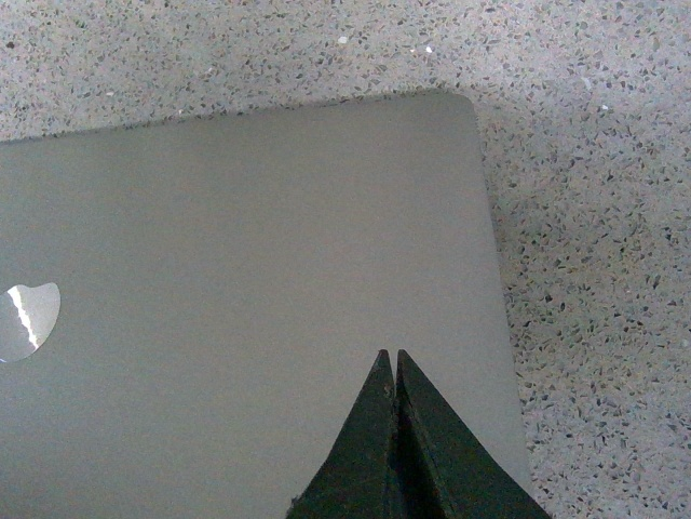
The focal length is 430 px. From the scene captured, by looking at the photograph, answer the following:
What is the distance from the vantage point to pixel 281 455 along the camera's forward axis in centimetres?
17.3

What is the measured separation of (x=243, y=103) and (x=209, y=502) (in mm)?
177

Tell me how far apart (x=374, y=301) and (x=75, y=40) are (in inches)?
8.32

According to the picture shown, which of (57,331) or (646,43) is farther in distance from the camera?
(57,331)

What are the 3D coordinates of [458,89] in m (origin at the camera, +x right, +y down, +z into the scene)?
(0.049, -0.076, 0.186)

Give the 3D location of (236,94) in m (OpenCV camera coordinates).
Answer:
(-0.052, -0.082, 0.206)

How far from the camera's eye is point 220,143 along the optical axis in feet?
0.652

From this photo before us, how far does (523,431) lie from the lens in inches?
6.70

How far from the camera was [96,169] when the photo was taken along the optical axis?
0.211 meters

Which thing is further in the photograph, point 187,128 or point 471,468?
point 187,128

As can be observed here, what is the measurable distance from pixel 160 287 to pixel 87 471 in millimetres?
86

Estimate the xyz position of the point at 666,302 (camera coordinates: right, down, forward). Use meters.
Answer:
(0.124, 0.015, 0.165)

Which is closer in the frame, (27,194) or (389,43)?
(389,43)

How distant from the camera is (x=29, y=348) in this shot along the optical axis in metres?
0.201

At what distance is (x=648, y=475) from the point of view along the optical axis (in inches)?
6.37

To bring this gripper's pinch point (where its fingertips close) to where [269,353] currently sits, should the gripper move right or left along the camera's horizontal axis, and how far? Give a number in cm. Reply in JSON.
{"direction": "left", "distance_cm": 4.0}

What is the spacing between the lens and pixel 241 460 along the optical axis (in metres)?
0.175

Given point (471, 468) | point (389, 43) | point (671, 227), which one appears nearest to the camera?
point (471, 468)

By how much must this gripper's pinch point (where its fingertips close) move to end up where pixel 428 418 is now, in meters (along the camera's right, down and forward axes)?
(0.006, 0.004, -0.027)

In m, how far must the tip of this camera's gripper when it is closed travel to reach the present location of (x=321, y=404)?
0.082

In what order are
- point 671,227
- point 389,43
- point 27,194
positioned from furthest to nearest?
point 27,194, point 389,43, point 671,227

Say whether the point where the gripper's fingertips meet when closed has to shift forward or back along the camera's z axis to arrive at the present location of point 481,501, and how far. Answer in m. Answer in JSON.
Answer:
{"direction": "back", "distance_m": 0.042}

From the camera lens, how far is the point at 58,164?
0.708 ft

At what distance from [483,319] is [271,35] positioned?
6.44 inches

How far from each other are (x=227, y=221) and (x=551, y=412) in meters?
0.156

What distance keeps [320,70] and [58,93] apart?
142mm

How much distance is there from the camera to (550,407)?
17.0 centimetres
